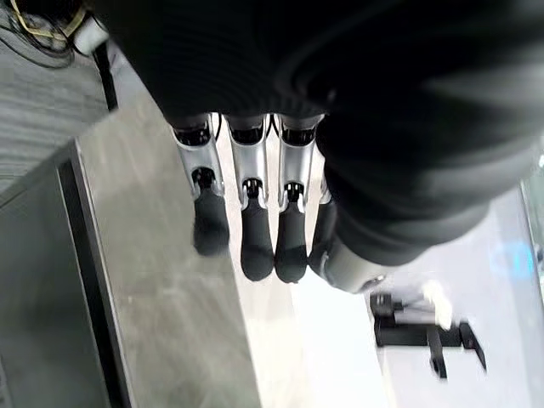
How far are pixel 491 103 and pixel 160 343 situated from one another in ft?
1.266

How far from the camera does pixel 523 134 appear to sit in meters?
0.058

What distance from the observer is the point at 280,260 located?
13.9 centimetres

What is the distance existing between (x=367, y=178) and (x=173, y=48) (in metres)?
0.060

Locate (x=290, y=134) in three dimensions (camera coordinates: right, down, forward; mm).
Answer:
(5, -37, 116)

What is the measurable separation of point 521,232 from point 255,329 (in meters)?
0.578

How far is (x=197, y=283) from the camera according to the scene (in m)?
0.292

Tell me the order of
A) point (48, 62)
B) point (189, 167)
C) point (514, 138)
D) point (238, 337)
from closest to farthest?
1. point (514, 138)
2. point (189, 167)
3. point (238, 337)
4. point (48, 62)

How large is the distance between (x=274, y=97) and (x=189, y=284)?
26.8 centimetres

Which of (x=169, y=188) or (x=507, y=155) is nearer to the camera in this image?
(x=507, y=155)

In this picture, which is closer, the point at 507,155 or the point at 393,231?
the point at 507,155

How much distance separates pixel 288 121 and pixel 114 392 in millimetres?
486

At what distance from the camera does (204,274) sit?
11.23 inches

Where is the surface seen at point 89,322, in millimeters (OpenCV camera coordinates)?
(-284, 156, 401)

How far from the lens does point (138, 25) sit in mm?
63

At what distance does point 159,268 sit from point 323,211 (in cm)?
25.3

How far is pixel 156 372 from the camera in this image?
34.7 centimetres

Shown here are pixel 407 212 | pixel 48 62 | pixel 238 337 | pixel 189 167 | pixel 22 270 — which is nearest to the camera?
pixel 407 212

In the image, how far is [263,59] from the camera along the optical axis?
61mm

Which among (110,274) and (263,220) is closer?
(263,220)

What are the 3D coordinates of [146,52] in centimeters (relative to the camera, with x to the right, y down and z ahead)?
(-3.4, -4.4, 7.0)

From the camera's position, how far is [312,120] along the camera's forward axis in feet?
0.341

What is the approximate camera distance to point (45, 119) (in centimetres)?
76.2
